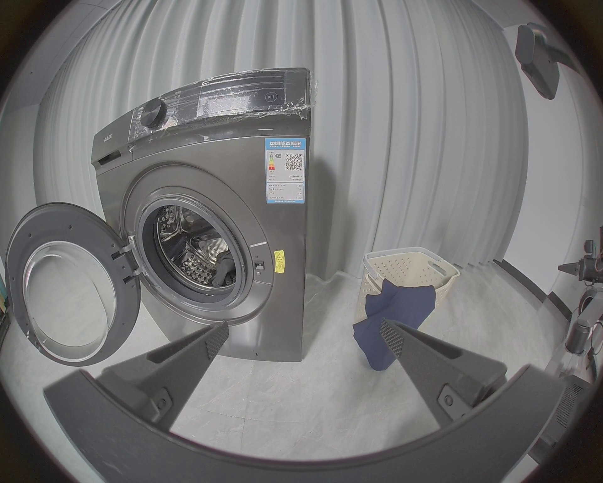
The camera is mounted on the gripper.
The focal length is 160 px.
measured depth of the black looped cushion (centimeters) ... not in frame
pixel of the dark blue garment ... [392, 315]
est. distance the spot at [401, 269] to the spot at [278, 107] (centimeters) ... 81
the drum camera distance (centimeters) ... 67
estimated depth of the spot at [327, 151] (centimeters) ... 71
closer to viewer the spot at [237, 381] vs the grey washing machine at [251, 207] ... grey washing machine at [251, 207]
